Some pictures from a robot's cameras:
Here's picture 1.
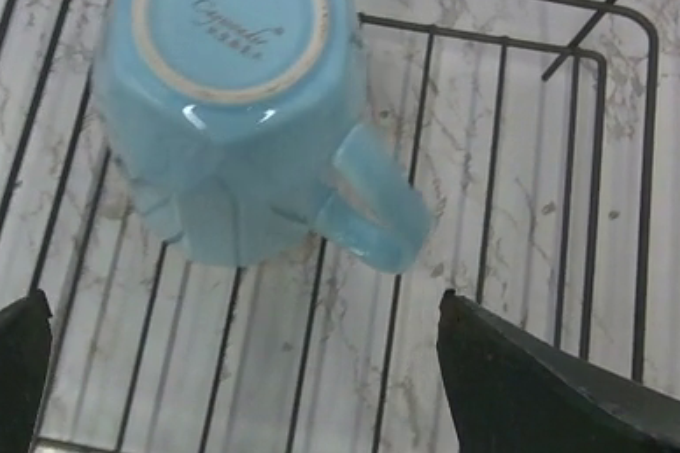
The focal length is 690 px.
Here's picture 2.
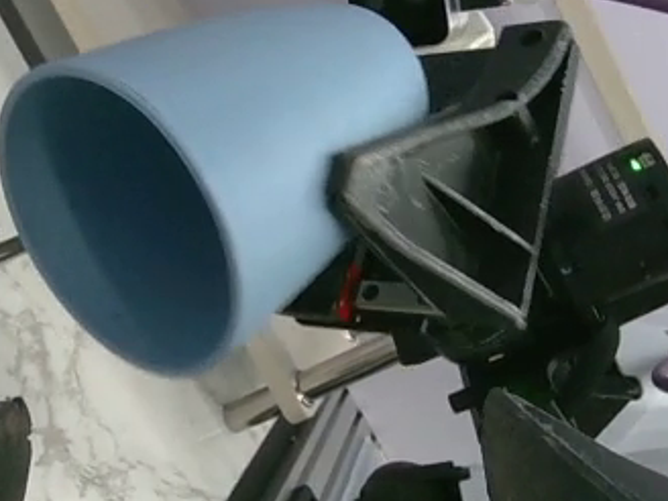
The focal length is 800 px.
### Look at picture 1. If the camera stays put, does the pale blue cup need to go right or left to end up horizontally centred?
right

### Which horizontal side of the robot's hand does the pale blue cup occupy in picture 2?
left

